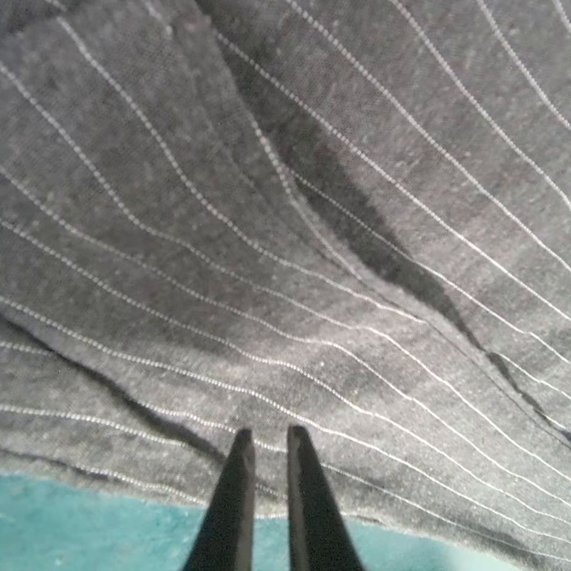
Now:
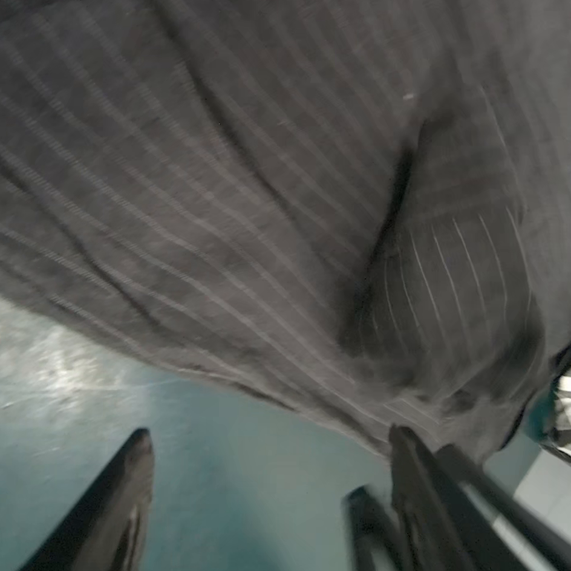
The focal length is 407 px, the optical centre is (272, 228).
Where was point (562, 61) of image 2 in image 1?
out of view
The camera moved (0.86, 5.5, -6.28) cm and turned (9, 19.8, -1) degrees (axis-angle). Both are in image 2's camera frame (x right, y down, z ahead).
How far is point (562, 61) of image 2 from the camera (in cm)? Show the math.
In image 1: out of view, so can't triangulate
Estimated depth ≈ 28.3 cm
